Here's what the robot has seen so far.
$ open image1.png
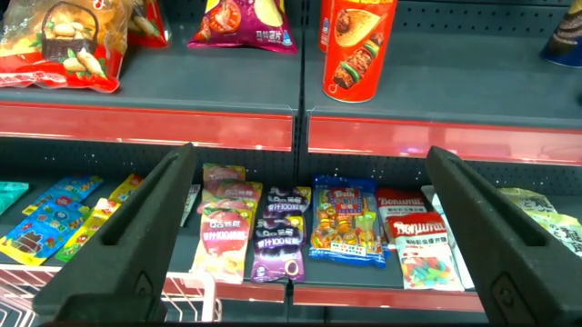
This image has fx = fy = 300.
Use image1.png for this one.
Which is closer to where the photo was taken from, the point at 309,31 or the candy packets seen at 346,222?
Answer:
The point at 309,31
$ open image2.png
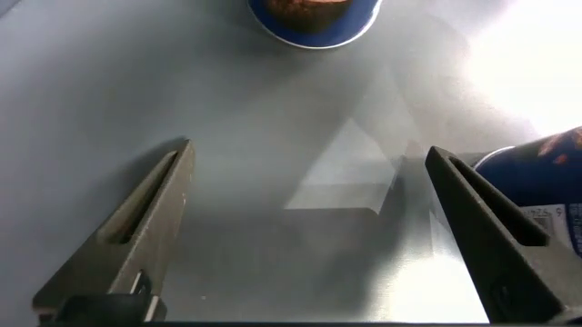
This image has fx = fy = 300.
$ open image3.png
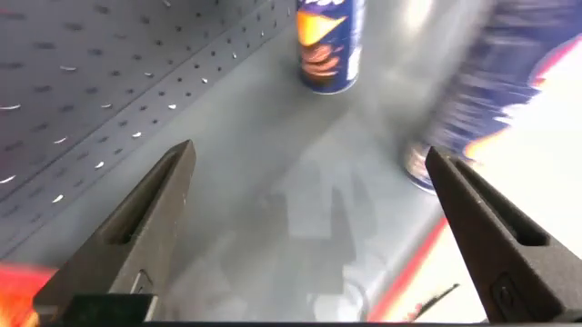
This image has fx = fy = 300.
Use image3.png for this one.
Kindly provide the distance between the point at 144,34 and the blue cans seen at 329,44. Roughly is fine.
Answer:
7 in
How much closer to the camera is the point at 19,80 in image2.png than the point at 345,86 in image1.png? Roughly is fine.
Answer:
8 in
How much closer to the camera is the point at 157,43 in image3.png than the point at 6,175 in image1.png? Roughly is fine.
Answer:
20 in
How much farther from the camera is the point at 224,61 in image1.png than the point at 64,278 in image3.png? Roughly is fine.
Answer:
14 in
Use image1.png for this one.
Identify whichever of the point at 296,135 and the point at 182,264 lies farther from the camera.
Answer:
The point at 182,264
